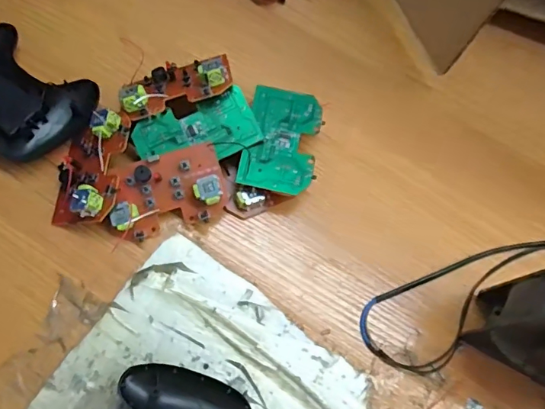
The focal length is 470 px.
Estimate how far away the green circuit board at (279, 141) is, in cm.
35.9
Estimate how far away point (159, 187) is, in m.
0.34
